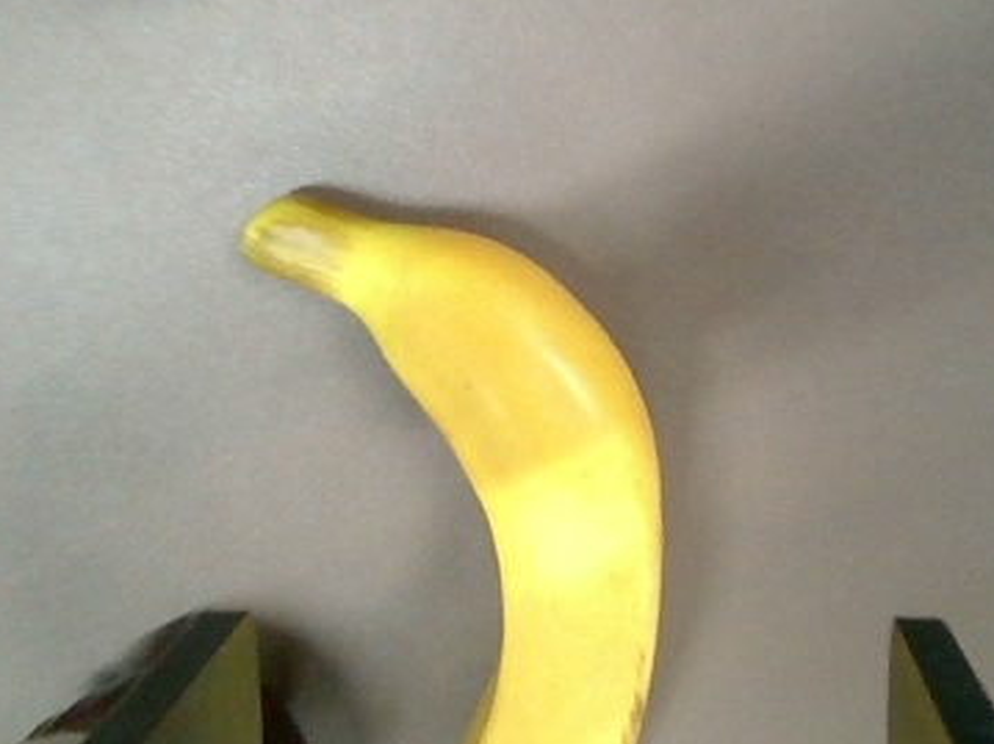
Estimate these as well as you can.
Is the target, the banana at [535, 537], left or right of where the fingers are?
Left, I think.

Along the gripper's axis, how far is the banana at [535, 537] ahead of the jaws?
Still 4.9 cm.

